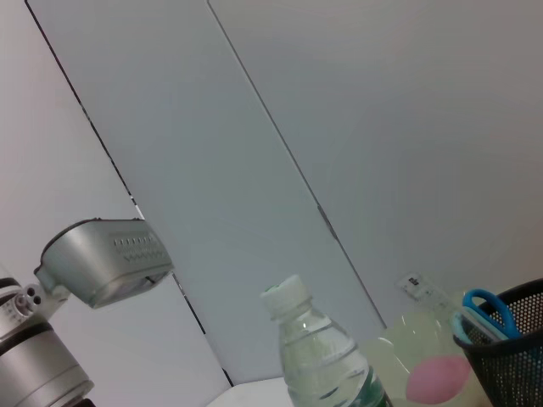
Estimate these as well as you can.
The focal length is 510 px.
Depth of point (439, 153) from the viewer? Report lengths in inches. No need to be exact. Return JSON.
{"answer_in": 20}
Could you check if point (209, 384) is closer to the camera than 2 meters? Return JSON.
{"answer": true}
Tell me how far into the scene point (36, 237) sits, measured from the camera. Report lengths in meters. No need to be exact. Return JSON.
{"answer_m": 0.83}
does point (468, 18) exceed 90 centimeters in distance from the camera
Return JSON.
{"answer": false}
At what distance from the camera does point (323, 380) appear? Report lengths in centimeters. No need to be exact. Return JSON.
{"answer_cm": 34}
